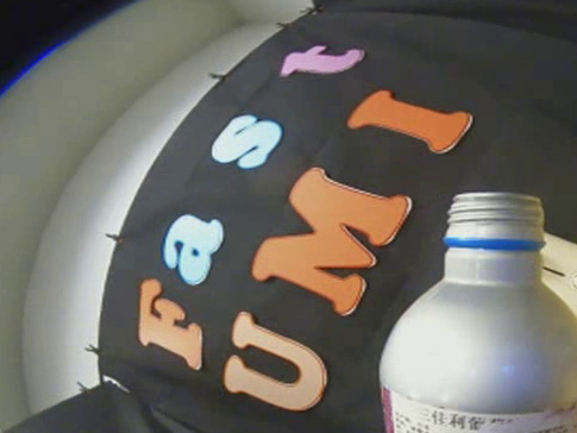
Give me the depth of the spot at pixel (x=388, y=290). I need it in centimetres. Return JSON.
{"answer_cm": 86.1}

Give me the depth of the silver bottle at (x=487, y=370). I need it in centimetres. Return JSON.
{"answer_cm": 7.4}

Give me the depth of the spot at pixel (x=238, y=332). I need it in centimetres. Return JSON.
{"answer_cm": 108.1}

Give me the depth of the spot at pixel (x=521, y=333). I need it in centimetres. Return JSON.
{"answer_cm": 7.6}

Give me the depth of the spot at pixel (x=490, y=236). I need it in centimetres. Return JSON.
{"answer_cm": 8.9}

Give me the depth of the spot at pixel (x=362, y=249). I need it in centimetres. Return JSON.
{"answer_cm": 89.0}

